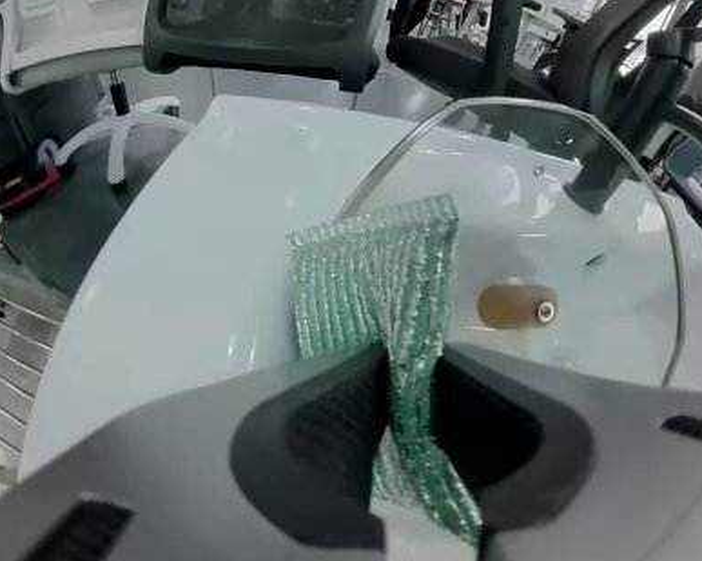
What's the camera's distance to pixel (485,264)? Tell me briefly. Pixel (485,264) is at a depth of 191 mm.
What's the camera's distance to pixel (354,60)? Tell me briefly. Pixel (354,60) is at a depth of 393 mm.
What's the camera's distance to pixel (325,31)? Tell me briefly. Pixel (325,31) is at a depth of 360 mm.
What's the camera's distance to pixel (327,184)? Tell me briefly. Pixel (327,184) is at a depth of 164 mm.
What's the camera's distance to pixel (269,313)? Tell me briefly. Pixel (269,313) is at a depth of 126 mm.
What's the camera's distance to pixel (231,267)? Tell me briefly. Pixel (231,267) is at a depth of 132 mm.
